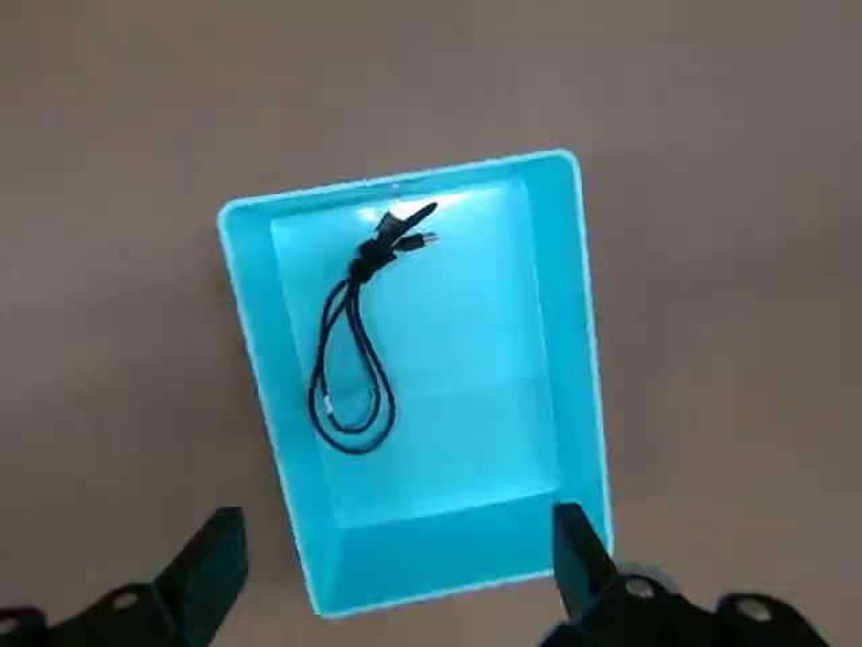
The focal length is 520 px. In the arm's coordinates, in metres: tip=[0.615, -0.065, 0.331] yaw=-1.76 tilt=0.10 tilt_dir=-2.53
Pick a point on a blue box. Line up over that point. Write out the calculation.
Blue box: at (574, 339)
Going straight down, the gripper lands at: (398, 321)
Error right in the picture ≈ 0.138 m
Error up in the picture ≈ -0.005 m
Picture right, in the arm's axes = (cos(yaw), sin(yaw)) = (cos(-1.76), sin(-1.76)) = (-0.188, -0.982)
Picture up, in the arm's axes = (-sin(yaw), cos(yaw)) = (0.982, -0.188)
Move = error right · picture right + error up · picture up = 0.138 · (-0.188, -0.982) + (-0.005) · (0.982, -0.188) = (-0.031, -0.135) m
Goal = tip + move = (0.615, -0.065) + (-0.031, -0.135) = (0.584, -0.200) m
Distance to move = √((-0.031)² + (-0.135)²) = 0.139 m
Lined up before moving (within 0.02 m)? 0.139 ≥ 0.02, so no
